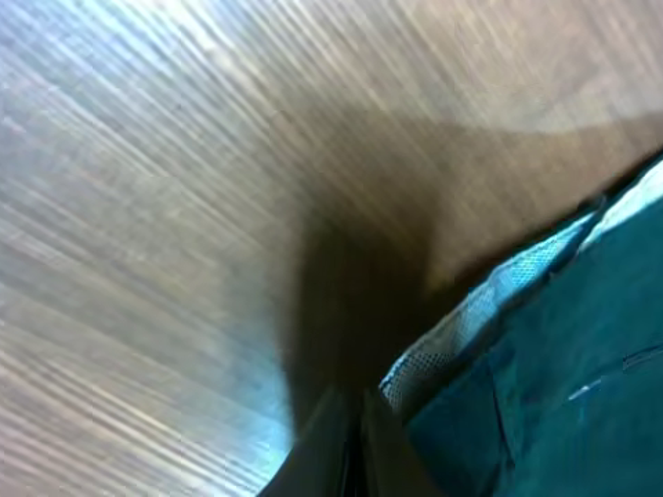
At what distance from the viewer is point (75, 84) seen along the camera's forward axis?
13.6 cm

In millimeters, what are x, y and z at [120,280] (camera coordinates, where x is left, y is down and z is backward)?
(76, 12, -166)

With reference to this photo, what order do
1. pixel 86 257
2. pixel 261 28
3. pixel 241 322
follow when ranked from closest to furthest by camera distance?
pixel 261 28, pixel 86 257, pixel 241 322

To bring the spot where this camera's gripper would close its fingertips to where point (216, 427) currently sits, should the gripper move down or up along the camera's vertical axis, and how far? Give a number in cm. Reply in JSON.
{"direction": "down", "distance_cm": 4.6}

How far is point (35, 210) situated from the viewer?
0.151m

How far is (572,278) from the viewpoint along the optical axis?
18.6 centimetres

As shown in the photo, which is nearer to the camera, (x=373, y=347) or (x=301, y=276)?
(x=301, y=276)

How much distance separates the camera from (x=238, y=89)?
0.142 m

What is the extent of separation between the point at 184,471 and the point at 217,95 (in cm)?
17.1

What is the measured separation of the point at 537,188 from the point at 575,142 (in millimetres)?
21

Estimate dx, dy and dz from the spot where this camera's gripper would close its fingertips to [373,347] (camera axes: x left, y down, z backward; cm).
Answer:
(-1.4, 0.9, -10.0)

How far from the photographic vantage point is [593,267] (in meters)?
0.186

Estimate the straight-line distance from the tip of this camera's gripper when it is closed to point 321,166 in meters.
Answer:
0.088

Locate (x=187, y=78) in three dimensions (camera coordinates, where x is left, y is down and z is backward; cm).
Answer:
(4.4, -5.2, -13.9)

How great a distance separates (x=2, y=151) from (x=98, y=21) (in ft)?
0.165

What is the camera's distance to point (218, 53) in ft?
0.449

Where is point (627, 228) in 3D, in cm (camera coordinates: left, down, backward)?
(-12.6, -0.9, -18.2)

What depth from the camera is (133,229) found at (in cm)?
15.8

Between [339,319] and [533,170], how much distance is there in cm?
9.7

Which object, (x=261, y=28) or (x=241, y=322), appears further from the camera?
(x=241, y=322)

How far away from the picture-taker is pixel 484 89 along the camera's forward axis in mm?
151

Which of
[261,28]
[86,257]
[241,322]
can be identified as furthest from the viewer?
[241,322]

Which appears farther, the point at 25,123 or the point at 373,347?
the point at 373,347

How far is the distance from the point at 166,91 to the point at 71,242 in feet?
0.203

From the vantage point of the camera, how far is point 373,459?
63 mm

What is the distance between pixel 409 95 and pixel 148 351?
13.8 centimetres

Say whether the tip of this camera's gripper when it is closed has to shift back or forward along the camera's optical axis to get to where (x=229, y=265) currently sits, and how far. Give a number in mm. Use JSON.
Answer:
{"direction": "forward", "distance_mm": 74}
